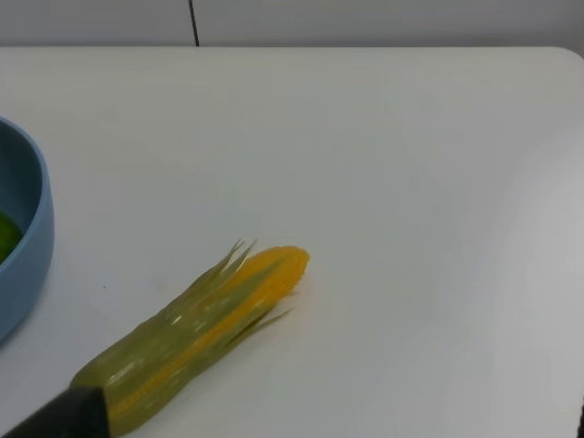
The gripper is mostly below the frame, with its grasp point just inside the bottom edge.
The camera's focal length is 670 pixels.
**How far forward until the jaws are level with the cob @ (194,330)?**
0.270 metres

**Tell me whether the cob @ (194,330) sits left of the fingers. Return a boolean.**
true

